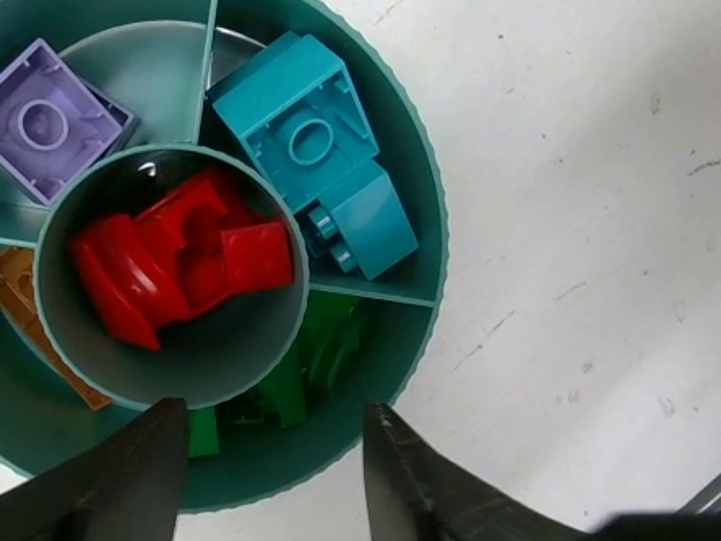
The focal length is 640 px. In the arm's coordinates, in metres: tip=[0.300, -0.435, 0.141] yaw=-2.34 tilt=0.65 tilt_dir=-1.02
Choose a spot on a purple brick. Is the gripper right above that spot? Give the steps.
Purple brick: pixel (38, 122)
Spot straight below the gripper: (229, 308)
Error right in the picture ≈ -0.055 m
Error up in the picture ≈ 0.069 m
Picture right, in the arm's axes = (cos(yaw), sin(yaw)) = (cos(-2.34), sin(-2.34)) = (-0.696, -0.718)
Picture up, in the arm's axes = (-sin(yaw), cos(yaw)) = (0.718, -0.696)
Move = error right * picture right + error up * picture up = -0.055 * (-0.696, -0.718) + 0.069 * (0.718, -0.696) = (0.088, -0.009) m
Goal = tip + move = (0.300, -0.435) + (0.088, -0.009) = (0.388, -0.444) m
Distance to move = sqrt(0.088^2 + (-0.009)^2) = 0.088 m
Lined up (within 0.02 m)? 0.088 >= 0.02, so no
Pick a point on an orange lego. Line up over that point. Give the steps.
Orange lego: pixel (5, 276)
Spot straight below the gripper: (229, 308)
Error right in the picture ≈ -0.078 m
Error up in the picture ≈ 0.022 m
Picture right, in the arm's axes = (cos(yaw), sin(yaw)) = (cos(-2.34), sin(-2.34)) = (-0.696, -0.718)
Picture up, in the arm's axes = (-sin(yaw), cos(yaw)) = (0.718, -0.696)
Move = error right * picture right + error up * picture up = -0.078 * (-0.696, -0.718) + 0.022 * (0.718, -0.696) = (0.070, 0.041) m
Goal = tip + move = (0.300, -0.435) + (0.070, 0.041) = (0.370, -0.394) m
Distance to move = sqrt(0.070^2 + 0.041^2) = 0.081 m
Already lined up (within 0.02 m)? 0.081 >= 0.02, so no
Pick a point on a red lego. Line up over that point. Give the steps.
Red lego: pixel (161, 265)
Spot straight below the gripper: (229, 308)
Error right in the picture ≈ -0.024 m
Error up in the picture ≈ 0.031 m
Picture right, in the arm's axes = (cos(yaw), sin(yaw)) = (cos(-2.34), sin(-2.34)) = (-0.696, -0.718)
Picture up, in the arm's axes = (-sin(yaw), cos(yaw)) = (0.718, -0.696)
Move = error right * picture right + error up * picture up = -0.024 * (-0.696, -0.718) + 0.031 * (0.718, -0.696) = (0.039, -0.004) m
Goal = tip + move = (0.300, -0.435) + (0.039, -0.004) = (0.339, -0.439) m
Distance to move = sqrt(0.039^2 + (-0.004)^2) = 0.039 m
Already lined up (within 0.02 m)? 0.039 >= 0.02, so no
